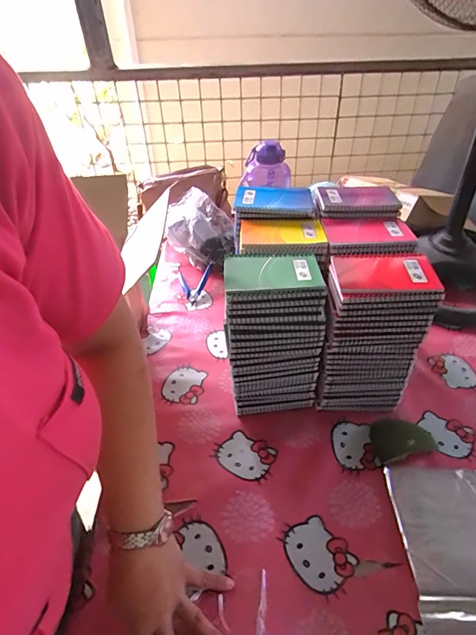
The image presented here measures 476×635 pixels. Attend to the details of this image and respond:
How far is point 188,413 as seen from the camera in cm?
63.8

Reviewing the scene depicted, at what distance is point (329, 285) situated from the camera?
1.663ft

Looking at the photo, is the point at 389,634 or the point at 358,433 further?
the point at 358,433

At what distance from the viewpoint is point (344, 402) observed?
62.2 centimetres

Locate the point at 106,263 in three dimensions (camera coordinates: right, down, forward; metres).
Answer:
(-0.112, -0.046, 0.321)

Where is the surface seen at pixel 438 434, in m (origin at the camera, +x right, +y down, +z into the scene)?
(0.317, 0.184, 0.595)

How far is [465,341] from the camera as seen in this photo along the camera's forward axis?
0.735m

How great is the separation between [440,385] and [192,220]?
648 millimetres

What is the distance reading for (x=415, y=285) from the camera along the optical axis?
1.586 feet

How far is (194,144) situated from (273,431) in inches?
33.07

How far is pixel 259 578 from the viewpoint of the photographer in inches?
18.23

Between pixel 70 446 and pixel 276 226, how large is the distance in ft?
1.529

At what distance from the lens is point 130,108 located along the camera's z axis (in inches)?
39.28

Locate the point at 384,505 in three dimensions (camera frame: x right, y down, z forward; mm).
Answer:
(201, 257, 523)

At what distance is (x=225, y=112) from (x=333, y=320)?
2.534 ft

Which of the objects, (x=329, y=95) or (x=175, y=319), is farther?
(x=329, y=95)

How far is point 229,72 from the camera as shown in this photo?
946 millimetres

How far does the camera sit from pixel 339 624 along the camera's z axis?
430 mm

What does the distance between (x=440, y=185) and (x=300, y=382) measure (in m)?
0.846

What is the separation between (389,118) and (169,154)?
638 millimetres

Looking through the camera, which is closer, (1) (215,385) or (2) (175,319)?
(1) (215,385)

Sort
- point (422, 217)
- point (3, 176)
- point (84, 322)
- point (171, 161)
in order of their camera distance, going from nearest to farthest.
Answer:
point (3, 176)
point (84, 322)
point (422, 217)
point (171, 161)

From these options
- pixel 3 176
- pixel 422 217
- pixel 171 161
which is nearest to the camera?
pixel 3 176
